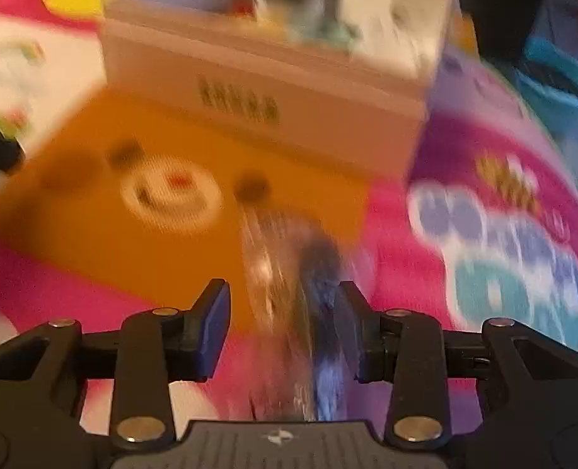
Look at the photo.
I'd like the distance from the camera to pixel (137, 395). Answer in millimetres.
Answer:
66
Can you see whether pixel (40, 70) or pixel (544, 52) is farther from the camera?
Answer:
pixel (544, 52)
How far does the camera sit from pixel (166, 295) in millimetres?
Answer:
200
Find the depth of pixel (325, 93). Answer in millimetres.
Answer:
232
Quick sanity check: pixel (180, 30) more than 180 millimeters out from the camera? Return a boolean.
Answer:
true
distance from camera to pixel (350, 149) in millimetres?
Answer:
251
